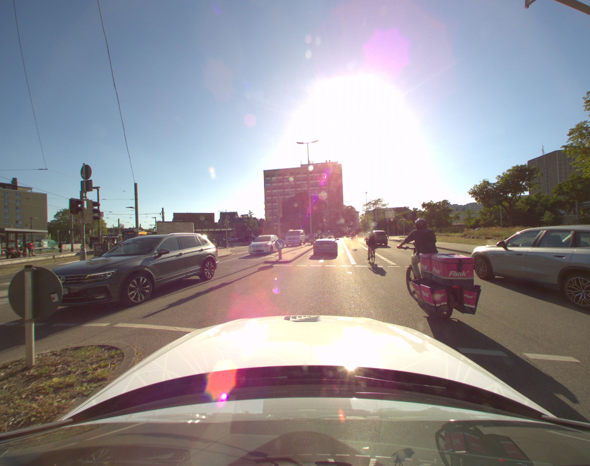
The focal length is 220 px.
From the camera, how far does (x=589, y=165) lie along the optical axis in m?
21.0

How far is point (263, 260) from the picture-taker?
1308 cm

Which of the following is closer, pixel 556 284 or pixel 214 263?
pixel 556 284

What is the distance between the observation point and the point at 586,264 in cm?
413

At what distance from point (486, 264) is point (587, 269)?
2532 millimetres

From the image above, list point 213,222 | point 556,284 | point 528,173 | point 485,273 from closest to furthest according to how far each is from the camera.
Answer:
1. point 556,284
2. point 485,273
3. point 528,173
4. point 213,222

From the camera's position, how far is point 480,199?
40.6m

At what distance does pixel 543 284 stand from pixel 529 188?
42.8 meters

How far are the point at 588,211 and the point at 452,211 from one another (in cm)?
3741

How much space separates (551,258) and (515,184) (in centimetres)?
4206

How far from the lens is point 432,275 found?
12.4 feet

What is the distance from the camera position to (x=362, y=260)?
1161 cm

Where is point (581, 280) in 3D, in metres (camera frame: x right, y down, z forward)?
(5.40, 0.92, 4.22)

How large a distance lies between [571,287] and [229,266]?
1128cm

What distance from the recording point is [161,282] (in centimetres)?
576

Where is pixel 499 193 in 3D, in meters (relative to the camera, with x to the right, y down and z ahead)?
(33.37, -6.18, 36.67)

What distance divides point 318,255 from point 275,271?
638 cm

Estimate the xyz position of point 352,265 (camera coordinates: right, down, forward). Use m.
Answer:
(2.46, 1.53, 10.15)

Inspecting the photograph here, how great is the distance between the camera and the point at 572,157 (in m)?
25.2

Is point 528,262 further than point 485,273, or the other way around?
point 485,273

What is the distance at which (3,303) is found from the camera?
6.03 meters

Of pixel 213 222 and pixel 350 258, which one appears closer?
pixel 350 258

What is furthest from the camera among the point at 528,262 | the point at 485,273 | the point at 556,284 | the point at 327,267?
the point at 327,267
